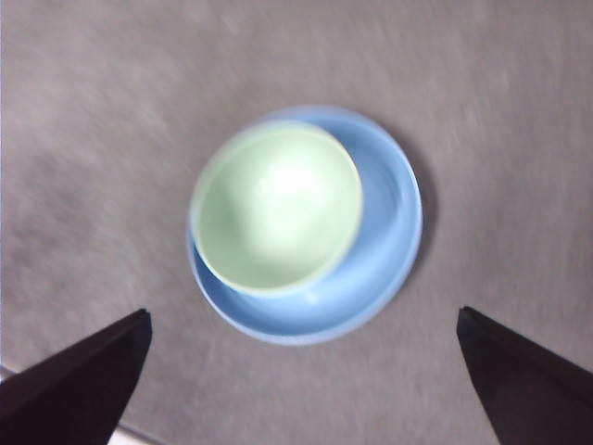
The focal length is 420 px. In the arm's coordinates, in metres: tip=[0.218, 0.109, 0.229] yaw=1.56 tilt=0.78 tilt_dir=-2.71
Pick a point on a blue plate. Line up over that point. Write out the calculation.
Blue plate: pixel (316, 314)
Going straight down, the gripper lands at: (415, 345)
Offset right in the image: about -0.074 m
Offset up in the image: about 0.023 m
Image right, in the arm's axes = (cos(yaw), sin(yaw)) = (cos(1.56), sin(1.56)) = (0.011, 1.000)
Image up, in the arm's axes = (-sin(yaw), cos(yaw)) = (-1.000, 0.011)
Move = offset right * image right + offset up * image up = -0.074 * (0.011, 1.000) + 0.023 * (-1.000, 0.011) = (-0.024, -0.074) m
Goal = tip + move = (0.218, 0.109) + (-0.024, -0.074) = (0.194, 0.035) m
Distance to move = sqrt((-0.024)^2 + (-0.074)^2) = 0.078 m
Already lined up (within 0.02 m)? 0.078 >= 0.02, so no
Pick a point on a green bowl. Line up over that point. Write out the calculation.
Green bowl: pixel (276, 206)
Going straight down, the gripper lands at: (415, 345)
Offset right in the image: about -0.106 m
Offset up in the image: about 0.116 m
Image right, in the arm's axes = (cos(yaw), sin(yaw)) = (cos(1.56), sin(1.56)) = (0.011, 1.000)
Image up, in the arm's axes = (-sin(yaw), cos(yaw)) = (-1.000, 0.011)
Move = offset right * image right + offset up * image up = -0.106 * (0.011, 1.000) + 0.116 * (-1.000, 0.011) = (-0.117, -0.105) m
Goal = tip + move = (0.218, 0.109) + (-0.117, -0.105) = (0.101, 0.004) m
Distance to move = sqrt((-0.117)^2 + (-0.105)^2) = 0.157 m
Already lined up (within 0.02 m)? 0.157 >= 0.02, so no
